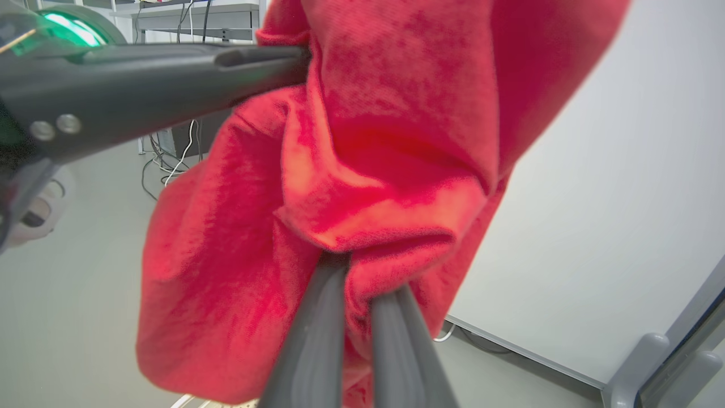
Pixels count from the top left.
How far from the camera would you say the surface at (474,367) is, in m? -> 0.638 m
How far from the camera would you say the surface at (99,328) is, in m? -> 0.641 m
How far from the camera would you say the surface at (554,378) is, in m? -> 0.624 m
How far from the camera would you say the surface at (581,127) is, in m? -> 0.430 m
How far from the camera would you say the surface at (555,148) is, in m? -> 0.458 m
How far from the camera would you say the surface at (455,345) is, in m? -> 0.689 m
